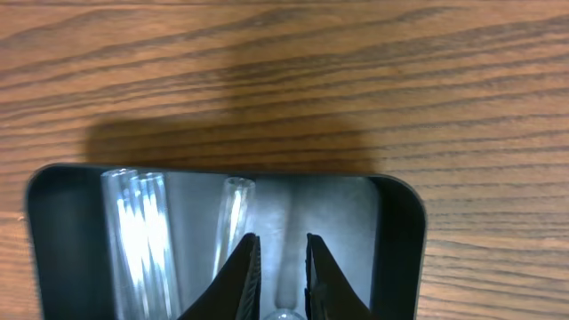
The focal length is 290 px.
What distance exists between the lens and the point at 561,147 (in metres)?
0.16

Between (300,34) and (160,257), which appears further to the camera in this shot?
(160,257)

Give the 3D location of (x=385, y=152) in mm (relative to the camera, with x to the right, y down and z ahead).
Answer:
(57, -6, 163)

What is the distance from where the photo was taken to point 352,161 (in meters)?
0.17

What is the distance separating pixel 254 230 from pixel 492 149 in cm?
14.3

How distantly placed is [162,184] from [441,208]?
0.16 meters

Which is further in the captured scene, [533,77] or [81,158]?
[81,158]

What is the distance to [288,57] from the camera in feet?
0.52

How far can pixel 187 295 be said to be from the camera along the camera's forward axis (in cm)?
18.7

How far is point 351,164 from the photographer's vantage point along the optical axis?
0.17 metres

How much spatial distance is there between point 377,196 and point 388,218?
13mm

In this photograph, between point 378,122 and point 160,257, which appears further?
point 160,257

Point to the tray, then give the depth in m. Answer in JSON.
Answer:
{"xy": [396, 240], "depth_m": 0.149}

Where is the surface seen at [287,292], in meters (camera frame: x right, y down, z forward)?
(0.002, 0.082, 0.182)

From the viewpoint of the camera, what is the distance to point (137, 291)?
0.18 metres

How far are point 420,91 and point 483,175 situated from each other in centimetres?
6.0

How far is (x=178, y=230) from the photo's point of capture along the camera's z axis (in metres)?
0.18

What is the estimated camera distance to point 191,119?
0.555 ft
